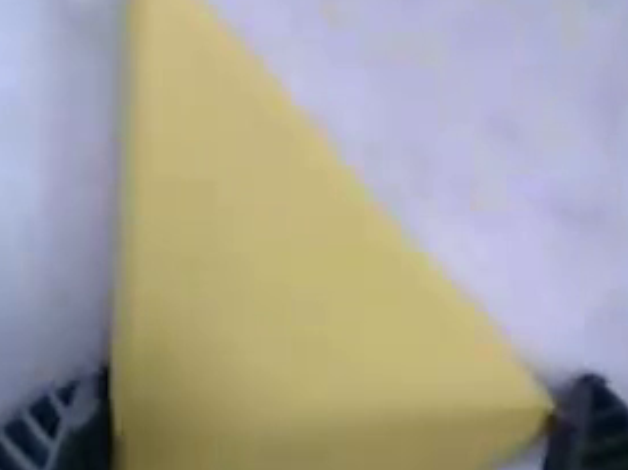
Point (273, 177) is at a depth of 4 inches.
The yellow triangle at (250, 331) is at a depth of 4 inches.
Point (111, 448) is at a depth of 5 inches.
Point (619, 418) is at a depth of 5 inches.
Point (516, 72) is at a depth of 4 inches.
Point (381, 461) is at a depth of 5 inches.
